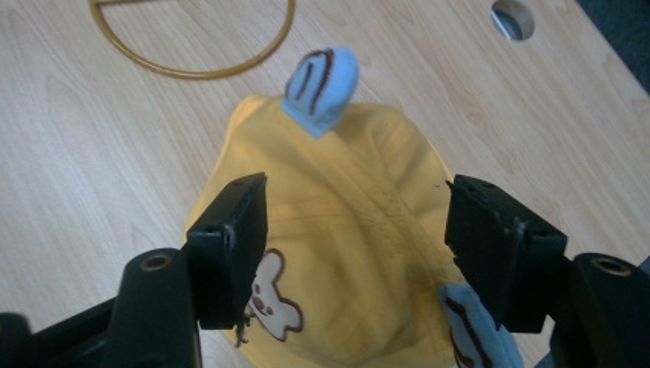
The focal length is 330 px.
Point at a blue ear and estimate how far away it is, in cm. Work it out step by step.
Pixel: (321, 82)
Endpoints: (301, 123), (342, 48)
Span in the image = sqrt((342 - 301)^2 + (123 - 48)^2) = 85 px
Real span ≈ 3.4 cm
Depth = focal length * real span / span in the image = 330 * 3.4 / 85 = 13.2 cm
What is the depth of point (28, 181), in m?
0.22
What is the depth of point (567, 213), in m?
0.29
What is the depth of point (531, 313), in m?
0.07
